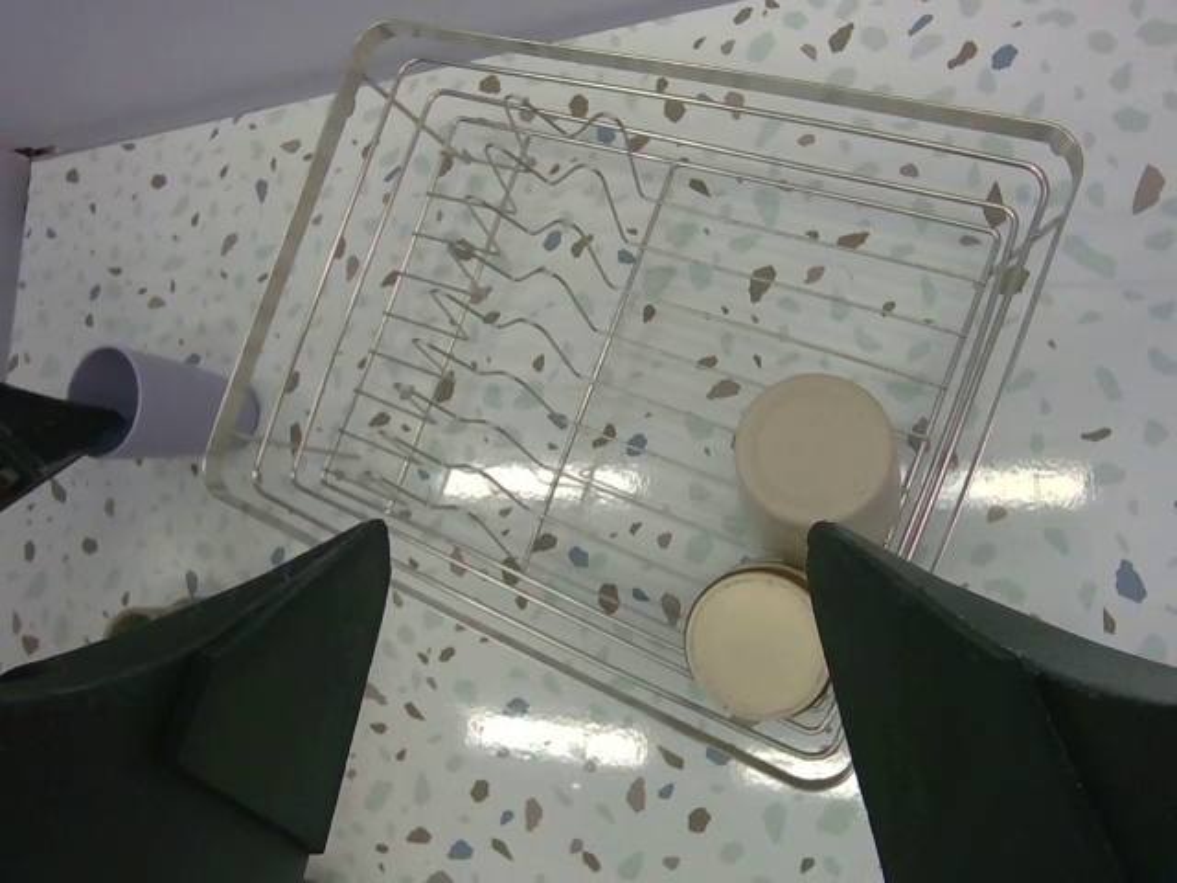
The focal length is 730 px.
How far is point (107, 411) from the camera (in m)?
0.50
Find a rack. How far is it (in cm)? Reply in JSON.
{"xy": [517, 335], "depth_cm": 50.3}
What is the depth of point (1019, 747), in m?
0.07
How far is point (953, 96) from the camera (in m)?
0.42
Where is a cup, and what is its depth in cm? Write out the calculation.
Pixel: (166, 400)
Opposite edges: (129, 458), (155, 356)
Span in pixels = √((155 - 129)² + (458 - 356)²) = 105 px
Real span ≈ 7.2 cm
Depth = focal length · real span / span in pixels = 730 · 7.2 / 105 = 50.1 cm
